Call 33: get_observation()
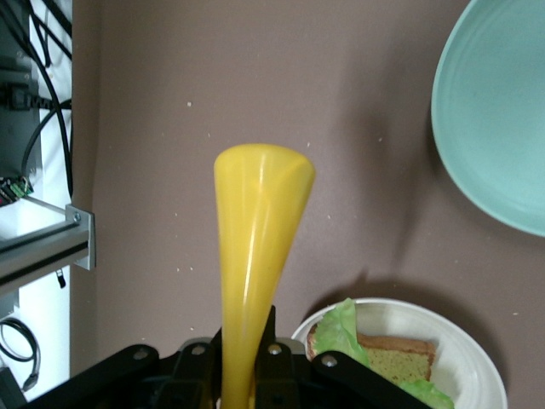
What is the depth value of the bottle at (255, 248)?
The distance between the camera and the bottle at (255, 248) comes out to 5.0 in.
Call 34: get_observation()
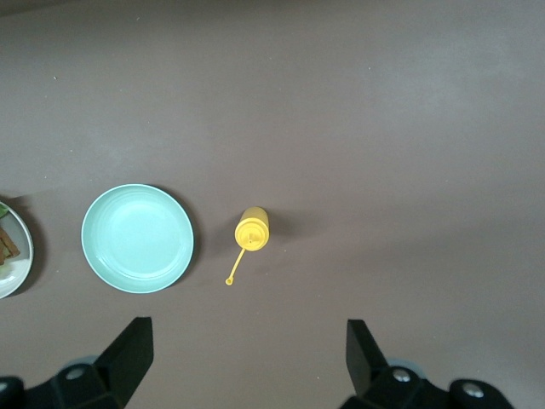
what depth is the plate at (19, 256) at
The distance between the camera and the plate at (19, 256) comes out to 23.7 in.
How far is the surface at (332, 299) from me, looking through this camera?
The z-distance from the camera to the surface at (332, 299) is 24.6 in.
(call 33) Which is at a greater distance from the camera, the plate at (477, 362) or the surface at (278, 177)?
As for the plate at (477, 362) and the surface at (278, 177), the farther away is the plate at (477, 362).
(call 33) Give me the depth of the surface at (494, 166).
From where the picture was taken, the surface at (494, 166) is about 9.6 in away.
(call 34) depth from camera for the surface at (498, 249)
In camera coordinates, the surface at (498, 249) has a depth of 24.2 in.
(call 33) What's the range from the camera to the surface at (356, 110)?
The surface at (356, 110) appears at a camera distance of 10.9 in.
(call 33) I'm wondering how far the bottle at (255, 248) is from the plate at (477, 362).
The distance of the plate at (477, 362) from the bottle at (255, 248) is about 10.5 in.
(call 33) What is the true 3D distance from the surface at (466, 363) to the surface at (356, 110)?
The surface at (356, 110) lies at a distance from the surface at (466, 363) of about 9.5 in.
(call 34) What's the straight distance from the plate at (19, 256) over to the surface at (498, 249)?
Taking depth into account, the plate at (19, 256) and the surface at (498, 249) are 35.1 in apart.
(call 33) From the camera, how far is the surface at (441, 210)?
The surface at (441, 210) lies at roughly 10.8 in from the camera.
